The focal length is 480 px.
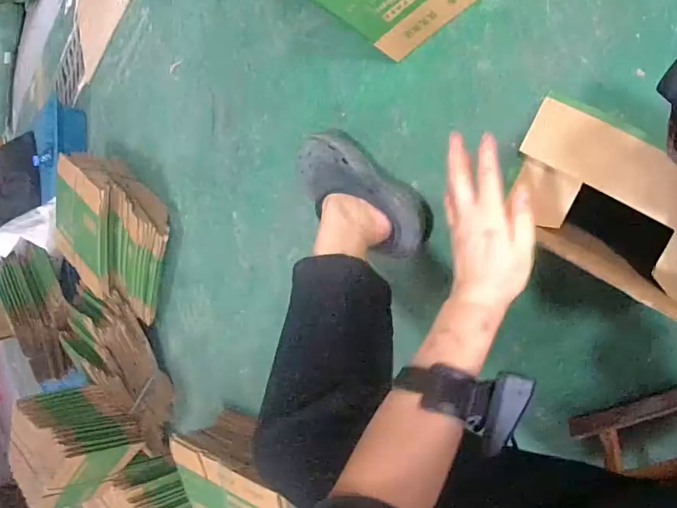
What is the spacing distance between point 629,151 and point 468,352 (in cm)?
21.7

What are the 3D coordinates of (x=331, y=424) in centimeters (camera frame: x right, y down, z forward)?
(-1.3, 15.5, 42.0)

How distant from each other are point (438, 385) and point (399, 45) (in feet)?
1.741

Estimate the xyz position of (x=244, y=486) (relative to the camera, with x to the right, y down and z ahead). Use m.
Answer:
(-0.206, 0.440, 0.835)

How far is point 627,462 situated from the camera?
0.535 m

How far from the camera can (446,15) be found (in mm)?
624

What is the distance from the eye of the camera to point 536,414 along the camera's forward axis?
0.640 metres

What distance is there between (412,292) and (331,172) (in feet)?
0.729

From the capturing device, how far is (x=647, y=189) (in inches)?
13.19

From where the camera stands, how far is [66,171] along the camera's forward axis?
1.121 meters

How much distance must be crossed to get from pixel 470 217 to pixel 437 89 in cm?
36.9

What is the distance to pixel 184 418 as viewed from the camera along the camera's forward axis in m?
1.297

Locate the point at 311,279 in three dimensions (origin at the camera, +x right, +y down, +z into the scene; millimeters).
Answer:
(-35, 33, 609)

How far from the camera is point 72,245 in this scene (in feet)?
3.837

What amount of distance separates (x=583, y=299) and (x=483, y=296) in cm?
33.3

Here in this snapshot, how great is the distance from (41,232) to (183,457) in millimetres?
836

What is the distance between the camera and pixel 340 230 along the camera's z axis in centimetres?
64.9

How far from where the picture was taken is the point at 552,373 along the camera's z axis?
62.4cm
